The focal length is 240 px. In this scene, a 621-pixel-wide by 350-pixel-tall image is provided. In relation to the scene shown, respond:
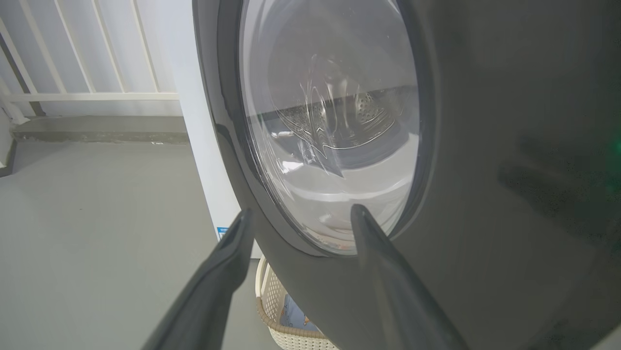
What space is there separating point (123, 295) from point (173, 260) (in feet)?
0.406

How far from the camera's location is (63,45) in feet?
3.234

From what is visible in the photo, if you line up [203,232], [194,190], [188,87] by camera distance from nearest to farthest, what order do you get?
[188,87]
[203,232]
[194,190]

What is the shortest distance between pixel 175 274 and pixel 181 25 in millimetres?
552

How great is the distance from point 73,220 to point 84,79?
2.360ft

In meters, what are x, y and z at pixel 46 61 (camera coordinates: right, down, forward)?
(-1.169, -0.479, 1.001)

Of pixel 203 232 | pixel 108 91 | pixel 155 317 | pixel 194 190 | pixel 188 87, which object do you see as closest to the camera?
pixel 188 87

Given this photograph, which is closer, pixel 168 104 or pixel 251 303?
pixel 251 303

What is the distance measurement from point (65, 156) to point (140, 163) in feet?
1.312

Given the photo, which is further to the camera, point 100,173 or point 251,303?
point 100,173

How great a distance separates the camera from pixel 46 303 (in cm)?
51.3

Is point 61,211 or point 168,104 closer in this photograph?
point 61,211

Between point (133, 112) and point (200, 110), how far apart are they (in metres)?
1.073

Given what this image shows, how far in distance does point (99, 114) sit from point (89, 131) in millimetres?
145

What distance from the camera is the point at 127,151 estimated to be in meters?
1.147

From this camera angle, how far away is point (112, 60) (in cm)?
103.6

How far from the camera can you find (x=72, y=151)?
1.124 m

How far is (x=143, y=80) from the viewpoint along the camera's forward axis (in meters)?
1.104

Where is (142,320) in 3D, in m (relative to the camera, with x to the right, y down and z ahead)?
(-0.358, 0.322, 0.501)

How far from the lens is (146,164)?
3.436 ft

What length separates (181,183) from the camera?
93.4 centimetres

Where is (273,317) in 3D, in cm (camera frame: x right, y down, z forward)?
(-6.8, 27.7, 44.8)

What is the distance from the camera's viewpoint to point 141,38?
1.005 meters
